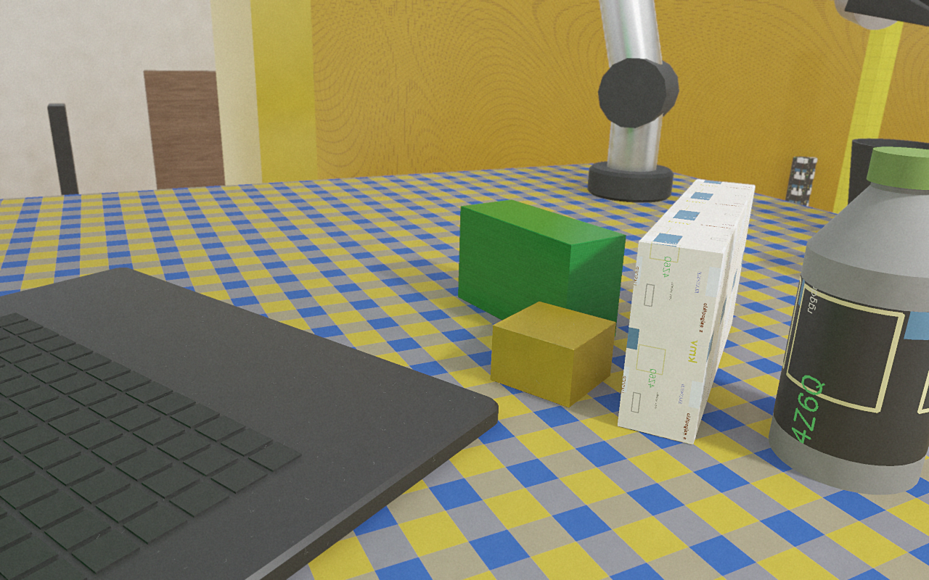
<question>what is distance between the box at pixel (683,309) and the block at pixel (552,352)
a: 7.7 cm
b: 10.8 cm</question>
<answer>a</answer>
<question>What margin of depth does the block at pixel (552,352) have over the bottle at pixel (862,338)?
a: 8.2 cm
b: 13.9 cm
c: 23.5 cm</question>
<answer>a</answer>
<question>How distant is the bottle at pixel (862,338) from point (611,322)?
a: 13.8 cm
b: 7.5 cm</question>
<answer>a</answer>
<question>From the camera, how far is the box at pixel (683,309)?
a: 67.9 cm
b: 33.3 cm</question>
<answer>b</answer>
<question>Seen from the camera, which is farther off, point (383,117) or point (611,322)?
a: point (383,117)
b: point (611,322)</question>
<answer>a</answer>
<question>Order point (480,407) and point (408,234) by distance to the camera: which is closest?
a: point (480,407)
b: point (408,234)</question>
<answer>a</answer>
<question>Can you tell how far point (106,375) is from the camera?
a: 90.3 cm
b: 58.2 cm
c: 37.6 cm</question>
<answer>c</answer>
